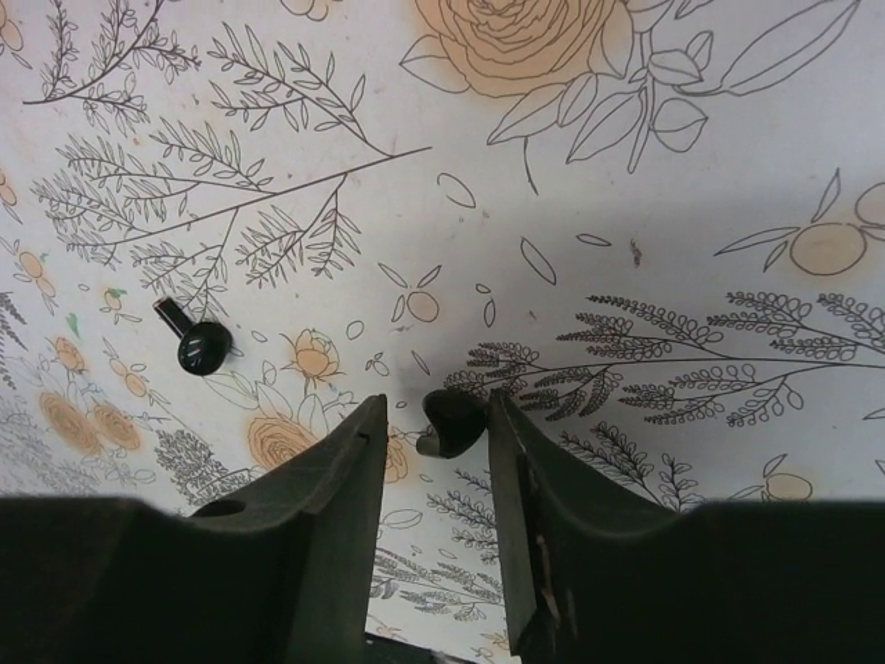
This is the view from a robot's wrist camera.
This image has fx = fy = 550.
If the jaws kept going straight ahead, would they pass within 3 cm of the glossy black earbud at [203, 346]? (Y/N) N
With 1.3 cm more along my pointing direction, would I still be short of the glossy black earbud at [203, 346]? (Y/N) Y
